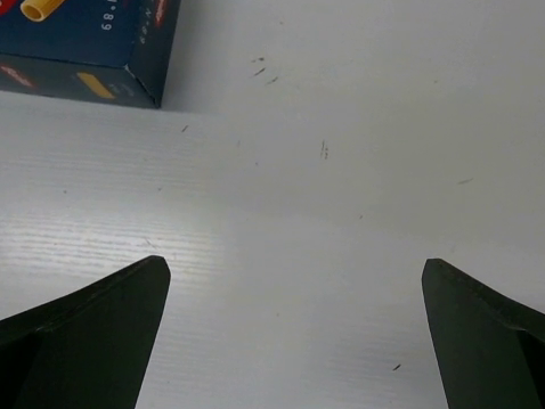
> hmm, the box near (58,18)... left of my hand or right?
left
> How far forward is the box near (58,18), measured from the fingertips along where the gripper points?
21.2cm
